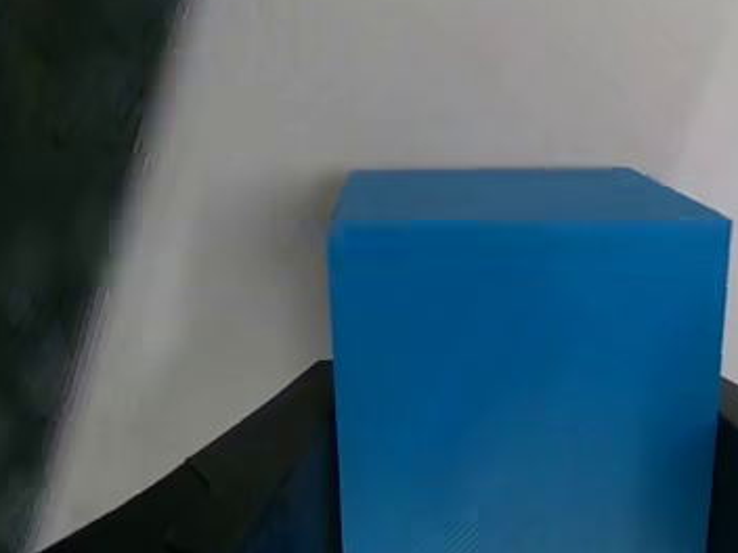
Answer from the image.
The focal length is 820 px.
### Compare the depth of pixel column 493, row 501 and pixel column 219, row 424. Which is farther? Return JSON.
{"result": "pixel column 219, row 424"}

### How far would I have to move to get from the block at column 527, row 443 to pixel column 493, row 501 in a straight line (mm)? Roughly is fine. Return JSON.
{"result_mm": 8}

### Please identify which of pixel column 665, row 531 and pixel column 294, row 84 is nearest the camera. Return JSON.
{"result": "pixel column 665, row 531"}

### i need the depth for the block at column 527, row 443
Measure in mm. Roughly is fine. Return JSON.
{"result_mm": 84}

